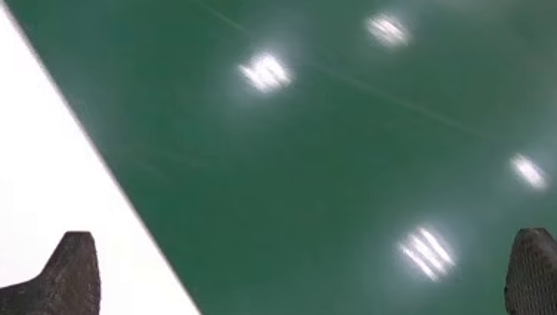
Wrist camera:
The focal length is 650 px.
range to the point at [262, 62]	78.8 centimeters
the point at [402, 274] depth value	67.9 centimeters
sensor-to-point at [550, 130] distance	92.3 centimeters
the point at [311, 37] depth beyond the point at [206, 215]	21.7 centimeters
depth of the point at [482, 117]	88.4 centimeters
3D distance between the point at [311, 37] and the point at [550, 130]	36.9 centimeters
